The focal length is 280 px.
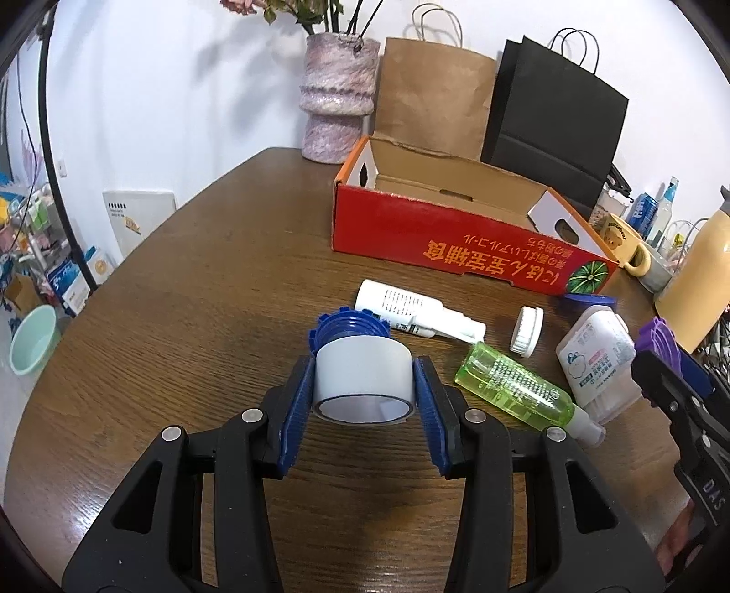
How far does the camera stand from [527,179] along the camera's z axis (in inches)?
15.14

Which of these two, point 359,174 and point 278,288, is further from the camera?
point 359,174

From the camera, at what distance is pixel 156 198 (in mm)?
655

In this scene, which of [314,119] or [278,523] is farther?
[314,119]

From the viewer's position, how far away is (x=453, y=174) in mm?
407

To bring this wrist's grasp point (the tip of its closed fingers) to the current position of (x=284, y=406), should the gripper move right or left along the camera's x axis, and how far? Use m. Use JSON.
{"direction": "left", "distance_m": 0.024}

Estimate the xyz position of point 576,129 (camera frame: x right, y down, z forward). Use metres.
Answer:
(0.375, -0.280, 0.326)

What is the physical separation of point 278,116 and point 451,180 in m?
0.38

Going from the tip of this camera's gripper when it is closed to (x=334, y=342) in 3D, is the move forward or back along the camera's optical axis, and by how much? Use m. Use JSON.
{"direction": "back", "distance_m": 0.019}

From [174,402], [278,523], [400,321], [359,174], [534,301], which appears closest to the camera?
[278,523]

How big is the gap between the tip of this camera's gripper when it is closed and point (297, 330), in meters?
0.08

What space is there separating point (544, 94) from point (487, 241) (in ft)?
1.14

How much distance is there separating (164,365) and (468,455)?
187 mm

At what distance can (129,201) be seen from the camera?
2.181 ft

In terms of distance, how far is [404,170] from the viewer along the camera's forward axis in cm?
41.4

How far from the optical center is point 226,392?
14.9cm

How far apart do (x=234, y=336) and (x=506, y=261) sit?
244mm

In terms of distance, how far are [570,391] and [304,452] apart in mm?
209

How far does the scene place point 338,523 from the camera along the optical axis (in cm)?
10.4

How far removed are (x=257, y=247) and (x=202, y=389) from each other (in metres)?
0.15

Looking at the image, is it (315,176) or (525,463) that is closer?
(525,463)

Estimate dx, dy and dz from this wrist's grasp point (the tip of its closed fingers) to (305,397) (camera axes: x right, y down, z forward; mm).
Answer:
(-21, 5, -33)

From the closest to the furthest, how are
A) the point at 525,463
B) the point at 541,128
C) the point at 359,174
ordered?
the point at 525,463, the point at 359,174, the point at 541,128

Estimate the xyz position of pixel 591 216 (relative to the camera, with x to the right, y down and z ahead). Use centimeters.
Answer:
(48.0, -15.1, 42.9)

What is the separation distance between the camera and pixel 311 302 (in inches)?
8.46

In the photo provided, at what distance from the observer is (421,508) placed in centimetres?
11.3

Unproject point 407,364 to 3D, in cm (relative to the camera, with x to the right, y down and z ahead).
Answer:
(1.8, 3.0, 10.9)
